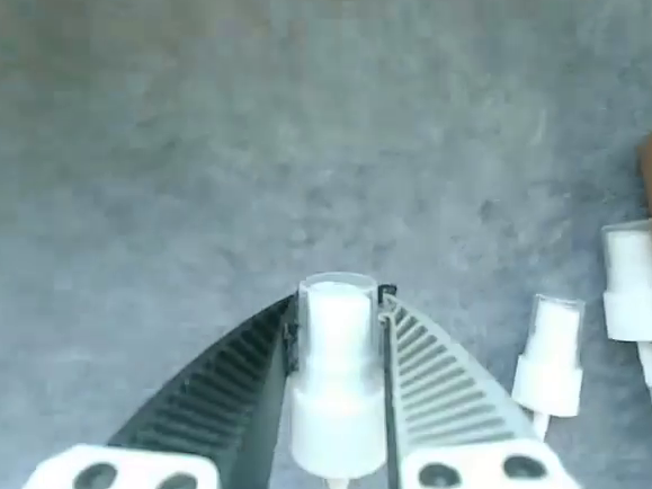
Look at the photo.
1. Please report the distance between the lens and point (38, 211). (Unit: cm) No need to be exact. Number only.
24
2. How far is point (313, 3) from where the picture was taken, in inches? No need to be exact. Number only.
8
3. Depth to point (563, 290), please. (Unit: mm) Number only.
197
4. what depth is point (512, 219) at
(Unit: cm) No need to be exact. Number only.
20
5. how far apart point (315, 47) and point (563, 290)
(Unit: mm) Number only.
138
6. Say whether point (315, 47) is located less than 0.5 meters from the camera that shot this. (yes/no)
Yes
